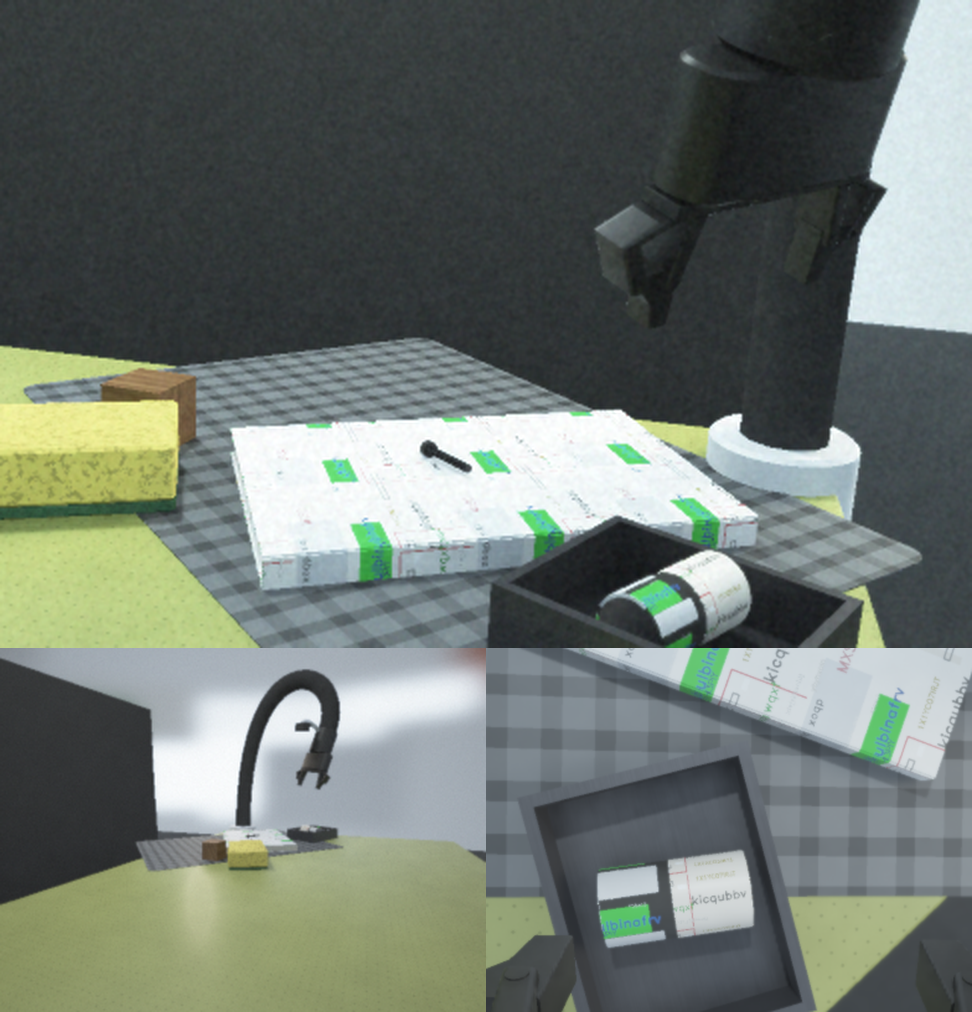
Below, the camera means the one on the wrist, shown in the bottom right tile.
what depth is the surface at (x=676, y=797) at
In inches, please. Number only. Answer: 11
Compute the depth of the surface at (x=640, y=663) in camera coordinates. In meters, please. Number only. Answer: 0.28
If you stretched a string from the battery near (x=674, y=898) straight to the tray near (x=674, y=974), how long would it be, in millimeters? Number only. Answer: 51
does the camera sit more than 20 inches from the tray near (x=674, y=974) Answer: No.
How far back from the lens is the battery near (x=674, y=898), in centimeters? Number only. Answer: 26
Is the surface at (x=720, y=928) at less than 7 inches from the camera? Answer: No.
